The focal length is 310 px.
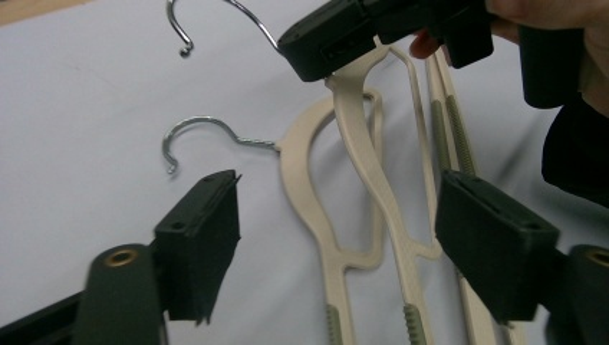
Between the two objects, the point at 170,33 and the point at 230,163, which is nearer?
the point at 230,163

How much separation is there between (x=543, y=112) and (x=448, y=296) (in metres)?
0.206

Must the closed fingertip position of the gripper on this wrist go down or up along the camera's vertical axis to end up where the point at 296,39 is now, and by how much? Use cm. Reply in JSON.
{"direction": "up", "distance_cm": 6.6}

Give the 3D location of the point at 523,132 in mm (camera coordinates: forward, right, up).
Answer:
(257, 182, 33)

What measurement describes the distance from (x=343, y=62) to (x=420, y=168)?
0.380 ft

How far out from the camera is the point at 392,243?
0.609 ft

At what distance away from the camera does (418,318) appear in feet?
0.539

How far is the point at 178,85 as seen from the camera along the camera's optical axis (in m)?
0.257

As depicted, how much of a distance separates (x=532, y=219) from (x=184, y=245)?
0.078 meters

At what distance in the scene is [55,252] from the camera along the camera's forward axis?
0.558ft

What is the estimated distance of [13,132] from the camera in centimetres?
21.5

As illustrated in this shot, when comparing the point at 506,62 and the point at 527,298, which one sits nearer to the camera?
the point at 527,298

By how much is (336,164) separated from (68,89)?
21.9 cm

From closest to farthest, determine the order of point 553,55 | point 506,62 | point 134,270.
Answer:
point 134,270, point 553,55, point 506,62

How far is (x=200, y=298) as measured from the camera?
0.237 feet

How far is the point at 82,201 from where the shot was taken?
0.189 meters

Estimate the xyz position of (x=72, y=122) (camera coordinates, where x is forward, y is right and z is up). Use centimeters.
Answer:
(22.5, -16.9, 3.6)

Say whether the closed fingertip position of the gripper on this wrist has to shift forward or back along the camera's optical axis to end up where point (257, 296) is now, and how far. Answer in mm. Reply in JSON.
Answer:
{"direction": "forward", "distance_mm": 52}

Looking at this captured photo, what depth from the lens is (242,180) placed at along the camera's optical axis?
20.8 centimetres

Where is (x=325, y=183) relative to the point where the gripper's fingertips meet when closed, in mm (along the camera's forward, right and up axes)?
(98, 4, 0)

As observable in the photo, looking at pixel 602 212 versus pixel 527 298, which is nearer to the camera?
pixel 527 298

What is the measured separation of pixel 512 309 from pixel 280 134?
186 millimetres

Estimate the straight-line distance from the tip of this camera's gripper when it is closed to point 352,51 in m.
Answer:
0.068

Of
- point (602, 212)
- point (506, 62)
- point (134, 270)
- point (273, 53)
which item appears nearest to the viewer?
point (134, 270)

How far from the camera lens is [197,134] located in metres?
0.228

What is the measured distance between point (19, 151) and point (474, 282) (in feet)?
0.887

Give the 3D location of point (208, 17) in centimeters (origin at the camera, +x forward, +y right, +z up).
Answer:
(32.2, -9.9, 16.0)
